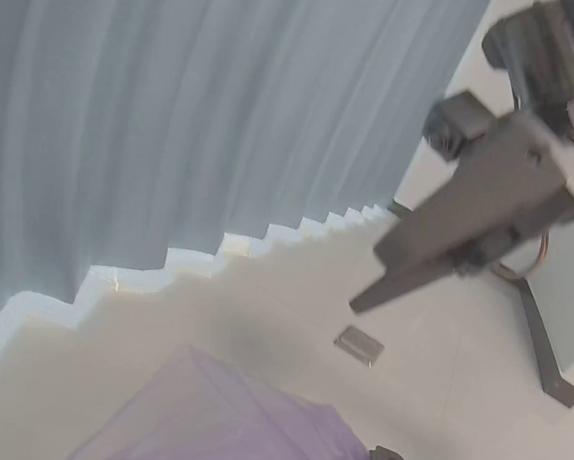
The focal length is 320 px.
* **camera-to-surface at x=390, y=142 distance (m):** 1.510
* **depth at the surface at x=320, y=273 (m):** 1.064
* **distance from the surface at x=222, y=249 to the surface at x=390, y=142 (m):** 0.987
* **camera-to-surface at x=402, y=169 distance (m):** 1.857
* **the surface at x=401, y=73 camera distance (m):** 1.203
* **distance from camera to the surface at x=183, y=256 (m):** 0.886
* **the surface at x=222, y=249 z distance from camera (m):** 1.018
